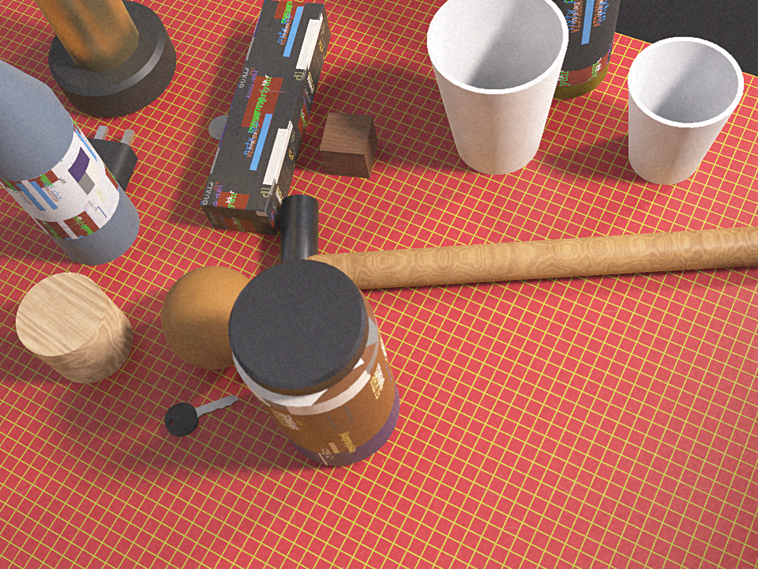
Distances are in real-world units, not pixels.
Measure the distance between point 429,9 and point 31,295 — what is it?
0.37 m

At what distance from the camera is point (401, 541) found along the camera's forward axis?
54.9 cm

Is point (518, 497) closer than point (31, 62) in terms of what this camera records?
Yes

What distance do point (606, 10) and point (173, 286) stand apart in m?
0.33

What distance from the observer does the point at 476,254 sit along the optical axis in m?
0.60

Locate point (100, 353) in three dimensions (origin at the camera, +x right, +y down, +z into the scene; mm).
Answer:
(-180, 45, 593)

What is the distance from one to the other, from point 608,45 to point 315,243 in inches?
9.68

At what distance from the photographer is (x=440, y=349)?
598mm

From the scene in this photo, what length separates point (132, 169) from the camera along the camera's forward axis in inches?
26.79

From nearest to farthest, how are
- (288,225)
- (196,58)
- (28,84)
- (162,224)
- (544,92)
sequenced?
(28,84), (544,92), (288,225), (162,224), (196,58)

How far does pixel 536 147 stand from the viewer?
640 millimetres

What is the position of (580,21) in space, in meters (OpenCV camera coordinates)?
(0.131, -0.171, 0.596)

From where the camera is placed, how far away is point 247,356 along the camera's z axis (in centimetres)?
45.3

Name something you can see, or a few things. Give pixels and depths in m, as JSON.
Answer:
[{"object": "jar", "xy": [316, 360], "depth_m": 0.447}, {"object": "key", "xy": [192, 415], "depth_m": 0.596}]

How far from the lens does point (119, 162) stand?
665 millimetres

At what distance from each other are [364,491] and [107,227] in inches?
9.90

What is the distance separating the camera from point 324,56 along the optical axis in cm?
71.1

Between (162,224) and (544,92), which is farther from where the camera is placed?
(162,224)
